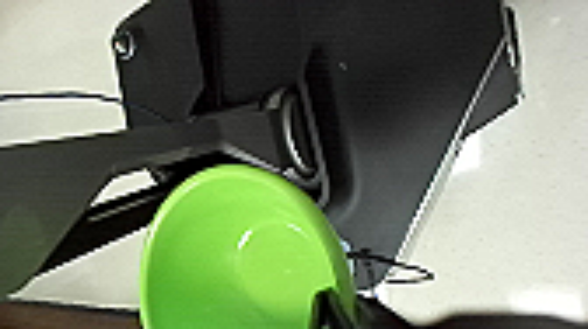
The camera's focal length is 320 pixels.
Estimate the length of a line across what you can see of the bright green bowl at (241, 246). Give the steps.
Actual size ≈ 10.1 cm
Endpoints: (145, 246), (341, 246)
Size in pixels = 341 − 145 = 196 px
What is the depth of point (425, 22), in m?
0.37
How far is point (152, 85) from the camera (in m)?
0.60
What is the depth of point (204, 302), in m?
0.18
